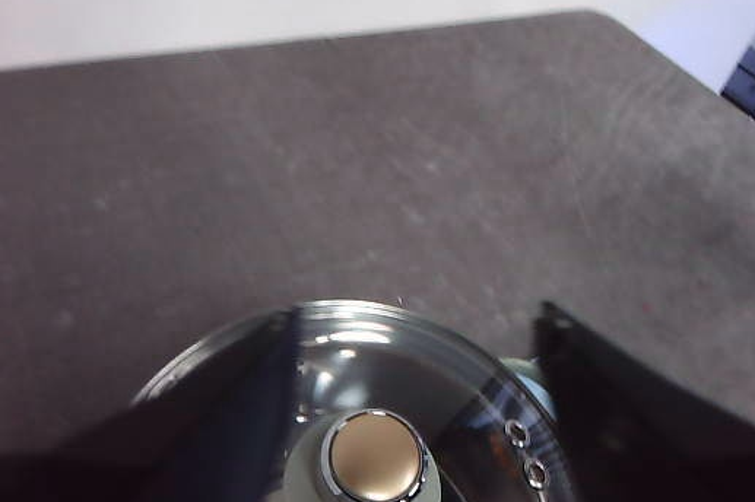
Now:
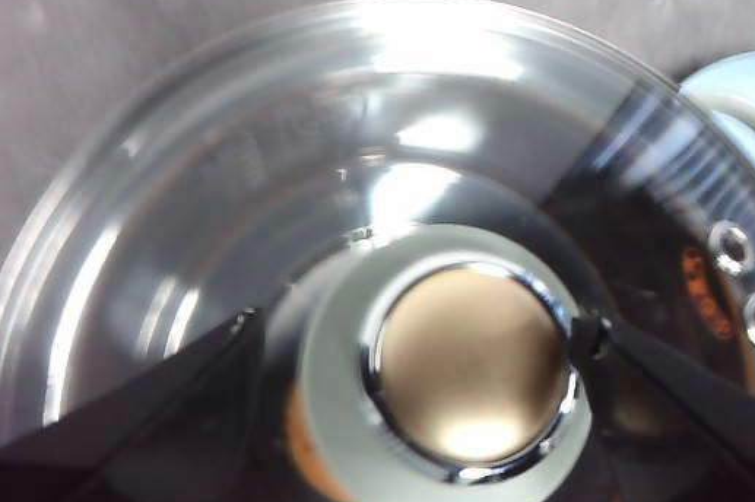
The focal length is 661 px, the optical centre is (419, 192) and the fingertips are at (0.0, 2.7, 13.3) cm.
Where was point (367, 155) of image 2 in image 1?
[313, 409]
